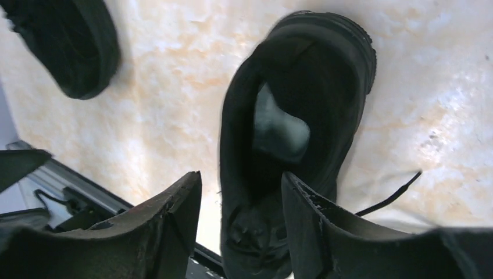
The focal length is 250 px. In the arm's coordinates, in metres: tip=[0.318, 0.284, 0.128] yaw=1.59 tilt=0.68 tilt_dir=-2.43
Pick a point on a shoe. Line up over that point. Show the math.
Shoe: pixel (314, 58)
Going straight down, the gripper lands at: (266, 152)
Offset right in the picture: about 0.029 m
Offset up in the picture: about 0.065 m
Picture right, in the arm's axes = (cos(yaw), sin(yaw)) = (cos(1.59), sin(1.59)) = (-0.019, 1.000)
Picture up, in the arm's axes = (-sin(yaw), cos(yaw)) = (-1.000, -0.019)
Move = offset right * picture right + offset up * picture up = 0.029 * (-0.019, 1.000) + 0.065 * (-1.000, -0.019) = (-0.066, 0.028) m
Goal = tip + move = (0.318, 0.284) + (-0.066, 0.028) = (0.252, 0.312) m
Distance to move = sqrt((-0.066)^2 + 0.028^2) = 0.072 m
Already lined up (within 0.02 m)? 0.072 >= 0.02, so no
